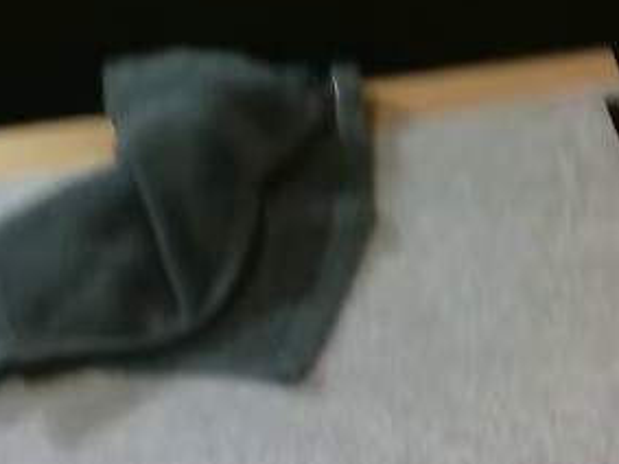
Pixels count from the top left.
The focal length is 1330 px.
> The crumpled towel near <162, 228> is how far from the camera?
~70.2 centimetres
> Estimate the depth separation of the surface at <162, 22> relative to the surface at <412, 307>.
~67.0 centimetres
> Say the depth of the surface at <9, 370>.
~68.2 centimetres
> Tell me the distance between the camera and the surface at <425, 209>.
~75.0 centimetres
> Let me know how far beyond the surface at <40, 268> the surface at <357, 145> sits along the viewing direction.
~10.7 centimetres
> i need the depth for the surface at <399, 202>
~75.8 centimetres
